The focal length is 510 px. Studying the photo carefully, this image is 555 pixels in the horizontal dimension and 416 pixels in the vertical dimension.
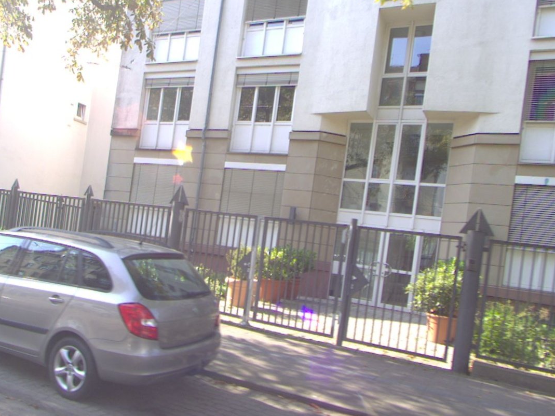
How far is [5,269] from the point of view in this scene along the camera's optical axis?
5015 millimetres

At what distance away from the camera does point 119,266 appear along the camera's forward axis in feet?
15.1

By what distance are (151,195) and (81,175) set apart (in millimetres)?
11229

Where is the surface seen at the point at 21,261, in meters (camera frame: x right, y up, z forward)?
(-2.64, -0.53, 5.03)

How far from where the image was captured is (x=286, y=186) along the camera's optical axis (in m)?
15.6

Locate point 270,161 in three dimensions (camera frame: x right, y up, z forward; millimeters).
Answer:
(-266, 1376, 15952)

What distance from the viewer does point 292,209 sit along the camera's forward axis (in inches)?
598

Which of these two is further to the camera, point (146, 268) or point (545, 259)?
point (545, 259)

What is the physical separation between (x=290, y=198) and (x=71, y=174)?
1570 cm

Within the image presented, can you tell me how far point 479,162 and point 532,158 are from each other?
1.18m

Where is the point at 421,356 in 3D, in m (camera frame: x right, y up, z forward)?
(2.19, -2.20, 7.99)

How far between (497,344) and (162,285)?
5733 millimetres

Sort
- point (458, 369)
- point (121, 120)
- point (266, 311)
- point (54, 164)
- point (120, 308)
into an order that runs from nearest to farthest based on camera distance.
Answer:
point (120, 308) < point (458, 369) < point (266, 311) < point (121, 120) < point (54, 164)

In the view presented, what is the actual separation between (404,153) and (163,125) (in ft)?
26.8

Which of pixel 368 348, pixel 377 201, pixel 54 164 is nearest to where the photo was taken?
pixel 368 348

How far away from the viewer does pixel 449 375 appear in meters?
7.45

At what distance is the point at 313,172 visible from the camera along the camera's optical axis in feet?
50.4

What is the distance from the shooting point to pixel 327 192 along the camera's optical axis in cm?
1541

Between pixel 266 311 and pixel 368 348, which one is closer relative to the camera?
pixel 368 348

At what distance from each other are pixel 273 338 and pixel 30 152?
2006cm

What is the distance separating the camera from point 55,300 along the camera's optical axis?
15.3 ft

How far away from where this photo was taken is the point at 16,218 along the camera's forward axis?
12023 mm

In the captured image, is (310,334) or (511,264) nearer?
(310,334)
